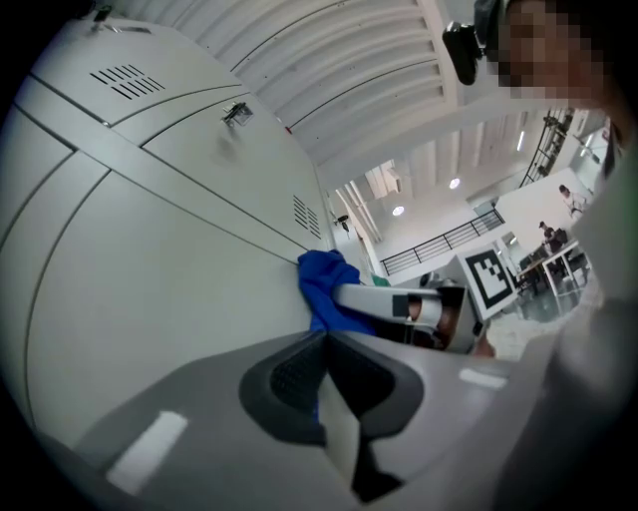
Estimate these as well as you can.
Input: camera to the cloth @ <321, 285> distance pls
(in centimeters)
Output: about 15.3 cm
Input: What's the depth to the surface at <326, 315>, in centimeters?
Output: about 14.1 cm
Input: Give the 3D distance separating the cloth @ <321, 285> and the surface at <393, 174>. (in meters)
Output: about 4.993 m
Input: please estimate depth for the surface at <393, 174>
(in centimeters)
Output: about 391.5 cm
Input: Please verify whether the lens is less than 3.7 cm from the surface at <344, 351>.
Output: no
